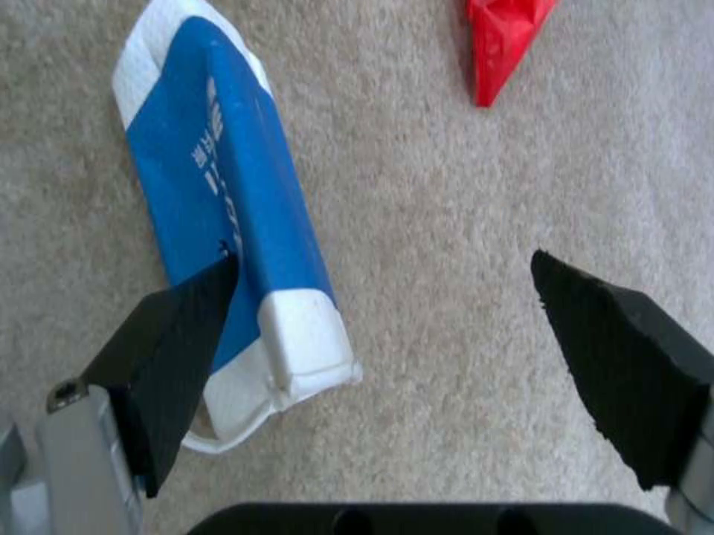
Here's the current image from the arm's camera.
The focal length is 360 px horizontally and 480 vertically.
Could you work out the distance between the spot at (321, 455) and the spot at (664, 467)?
(a) 6 in
(b) 9 in
(c) 20 in
(d) 13 in
(a) 6 in

Am I right that the spot at (651, 455) is closer to the camera than the spot at (27, 99), or not?
(a) No
(b) Yes
(b) Yes

How far off is the spot at (649, 223) from whoever took this picture?
(a) 34 in
(b) 16 in
(c) 8 in
(d) 4 in
(b) 16 in

Distance of the spot at (681, 260) from the lens?
(a) 18 in
(b) 25 in
(a) 18 in

which of the spot at (35, 363) and the spot at (664, 467) does the camera see from farther away
(a) the spot at (35, 363)
(b) the spot at (664, 467)
(a) the spot at (35, 363)

From the camera, how far is the spot at (321, 455)?
(a) 4 in
(b) 26 in
(c) 14 in
(d) 7 in
(d) 7 in

If I drew a straight line from the spot at (649, 223) to the spot at (35, 363), how long would it be?
(a) 13 in
(b) 5 in
(c) 21 in
(d) 8 in
(c) 21 in

